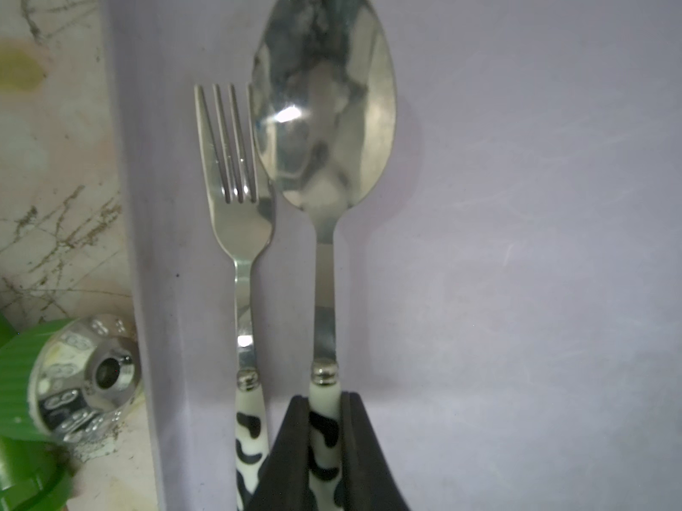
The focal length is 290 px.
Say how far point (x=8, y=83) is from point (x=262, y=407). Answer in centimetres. Approx. 14.9cm.
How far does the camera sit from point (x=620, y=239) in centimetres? Approx. 11.1cm.
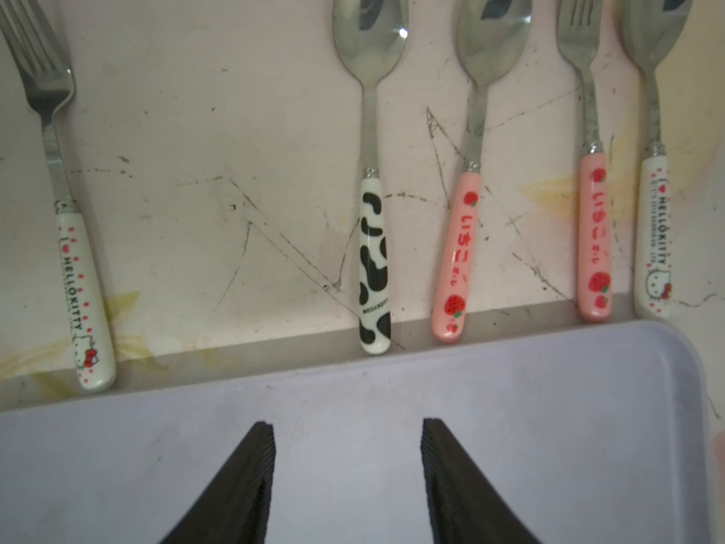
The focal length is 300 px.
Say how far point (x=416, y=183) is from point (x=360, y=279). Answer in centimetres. Approx. 5.7cm.
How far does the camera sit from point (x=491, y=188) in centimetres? Approx. 16.7cm.
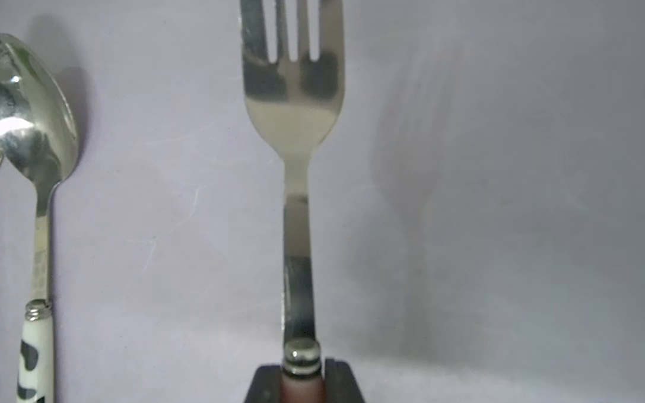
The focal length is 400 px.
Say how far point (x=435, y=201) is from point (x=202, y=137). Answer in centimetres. Approx. 8.3cm.
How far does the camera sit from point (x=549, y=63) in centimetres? Approx. 12.0cm.
